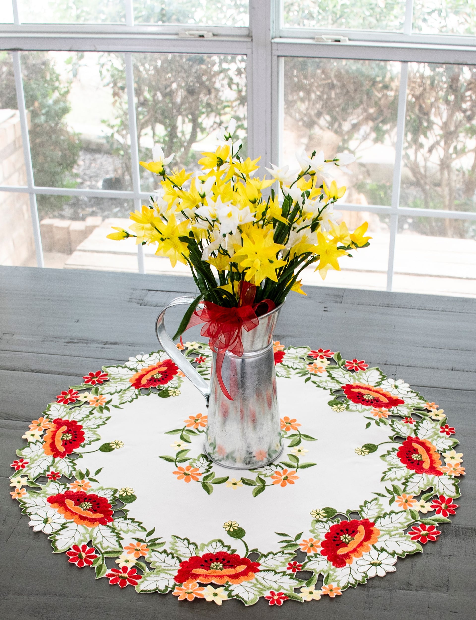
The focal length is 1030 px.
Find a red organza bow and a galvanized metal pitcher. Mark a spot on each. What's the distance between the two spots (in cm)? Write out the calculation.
Red organza bow: at (230, 325), depth ≈ 126.4 cm
Galvanized metal pitcher: at (248, 391), depth ≈ 130.9 cm
Gap across the image ≈ 8.8 cm
Depth gap = 130.9 − 126.4 = 4.5 cm
Distance = √(gap across the image² + depth gap²) = √(8.8² + 4.5²) = 9.9 cm
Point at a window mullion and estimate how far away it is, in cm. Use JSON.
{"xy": [398, 174], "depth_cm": 268.6}
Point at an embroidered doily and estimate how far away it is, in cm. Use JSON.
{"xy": [231, 519], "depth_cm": 127.8}
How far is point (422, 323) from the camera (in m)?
1.734
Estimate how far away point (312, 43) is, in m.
2.575
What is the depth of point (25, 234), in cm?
310.5
